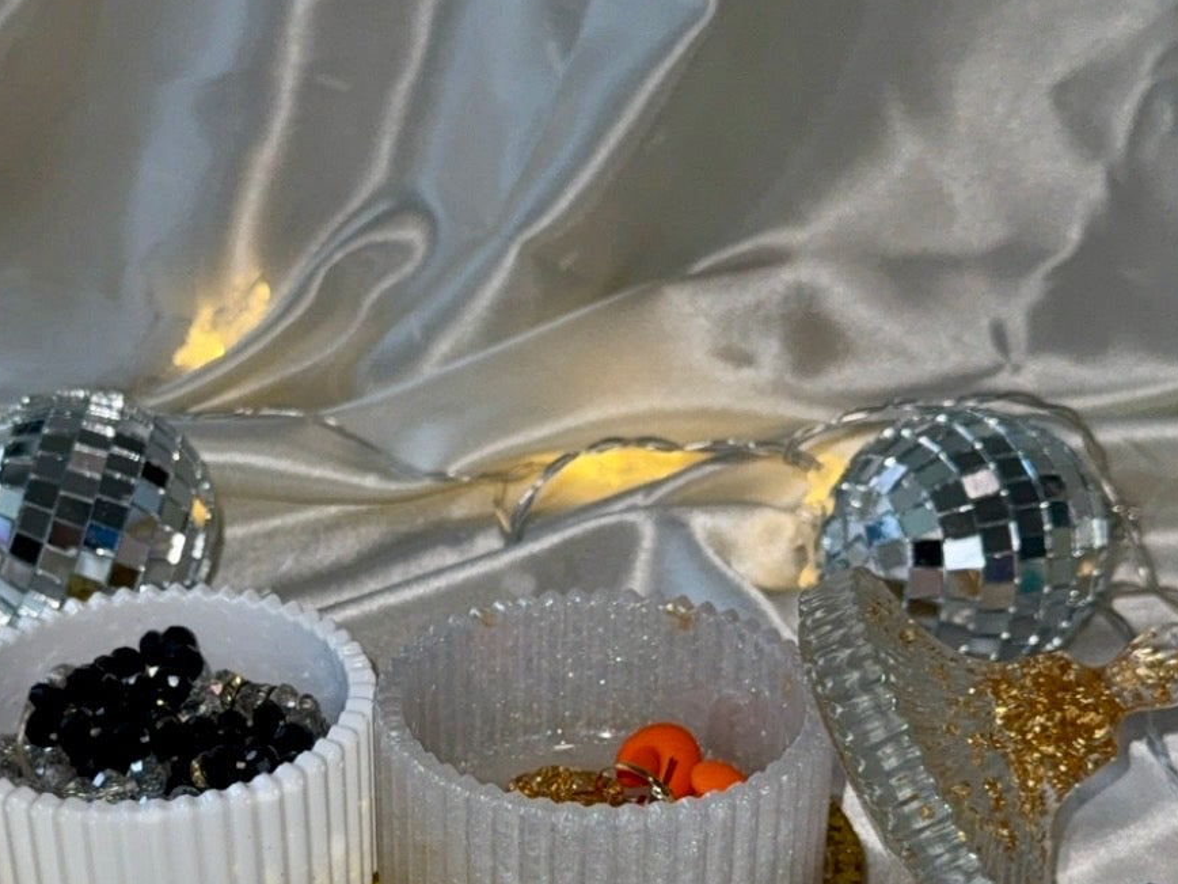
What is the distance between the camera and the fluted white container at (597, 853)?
740mm
